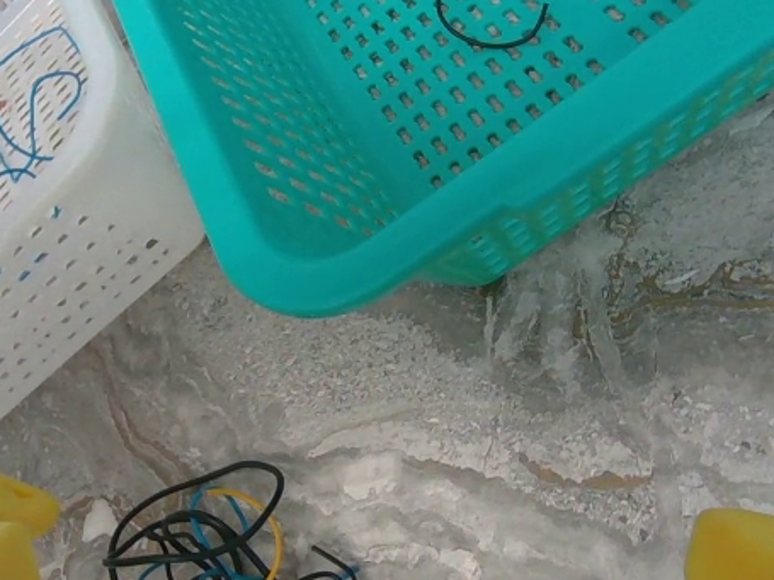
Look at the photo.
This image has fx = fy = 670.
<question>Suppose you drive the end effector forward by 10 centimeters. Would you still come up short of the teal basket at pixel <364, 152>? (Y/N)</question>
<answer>Y</answer>
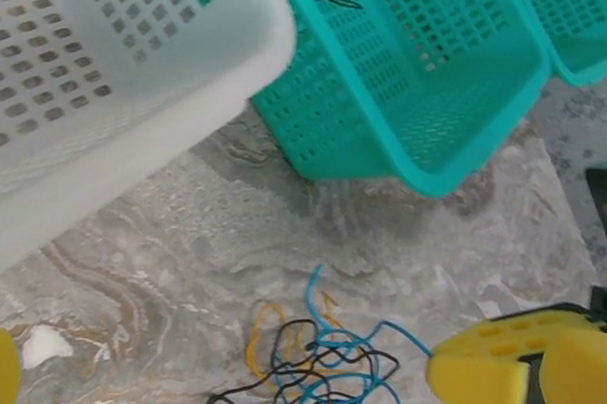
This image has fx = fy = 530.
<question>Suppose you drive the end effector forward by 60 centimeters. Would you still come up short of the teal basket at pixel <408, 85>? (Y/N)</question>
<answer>N</answer>
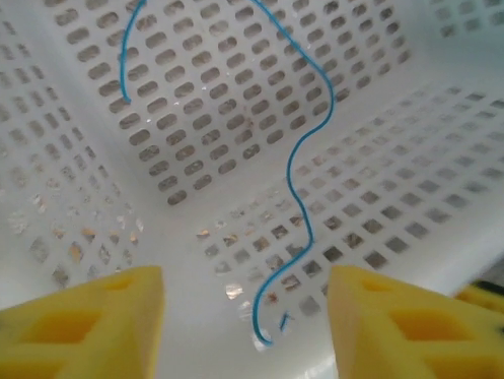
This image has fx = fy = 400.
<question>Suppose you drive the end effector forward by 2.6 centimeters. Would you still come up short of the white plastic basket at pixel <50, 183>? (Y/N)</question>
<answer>Y</answer>
